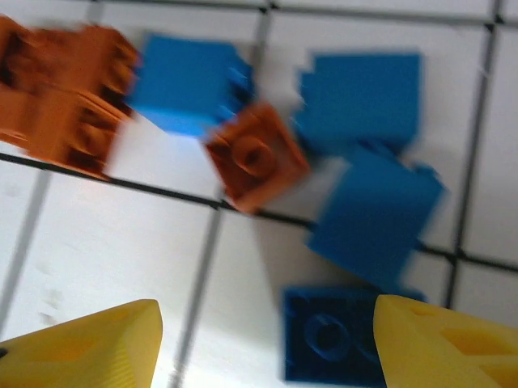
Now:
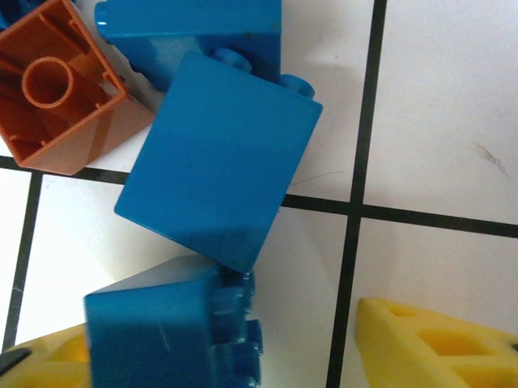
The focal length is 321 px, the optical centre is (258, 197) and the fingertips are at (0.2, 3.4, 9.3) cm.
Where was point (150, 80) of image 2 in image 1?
[309, 153]
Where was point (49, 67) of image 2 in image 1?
[253, 146]
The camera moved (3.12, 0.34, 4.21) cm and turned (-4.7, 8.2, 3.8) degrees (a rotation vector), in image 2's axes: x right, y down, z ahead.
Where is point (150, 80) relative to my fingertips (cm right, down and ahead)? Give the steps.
Same point in image 1: (309, 153)
Lens distortion: small
Without the rotation = (309, 153) rotated by (4.7, -8.2, -3.8) degrees = (259, 125)
Disparity in x = 259 - 150 = 109 px
Pixels from centre = 259 - 258 = 1 px
Depth = (focal length × move right - pixels from centre × move ahead) / disparity = (321 × 3.12 - 1 × 4.21) / 109 = (1001.52 - 4.21) / 109 = 997.31 / 109 = 9.1 cm
Right of the camera = (x - centre x) × depth / focal length = (150 - 258) × 9.1 / 321 = -3.1 cm
Down from the camera = (y - centre y) × depth / focal length = (80 - 197) × 9.1 / 321 = -3.3 cm
From the fingertips = (right, down, depth) - fingertips = (-3.1, -3.3, 9.1) - (0.2, 3.4, 9.3) = (-3.3, -6.7, -0.2) cm
Between the fingers? no
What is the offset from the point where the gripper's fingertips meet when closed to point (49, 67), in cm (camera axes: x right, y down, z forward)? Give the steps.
Same point in image 1: (253, 146)
Lens distortion: small
Without the rotation = (253, 146) rotated by (4.7, -8.2, -3.8) degrees = (202, 120)
Disparity in x = 202 - 49 = 153 px
Pixels from centre = 202 - 258 = -56 px
Depth = (focal length × move right - pixels from centre × move ahead) / disparity = (321 × 3.12 - (-56) × 4.21) / 153 = (1001.52 - (-235.76)) / 153 = 1237.28 / 153 = 8.1 cm
Right of the camera = (x - centre x) × depth / focal length = (49 - 258) × 8.1 / 321 = -5.3 cm
Down from the camera = (y - centre y) × depth / focal length = (67 - 197) × 8.1 / 321 = -3.3 cm
From the fingertips = (right, down, depth) - fingertips = (-5.3, -3.3, 8.1) - (0.2, 3.4, 9.3) = (-5.5, -6.7, -1.2) cm
Between the fingers? no
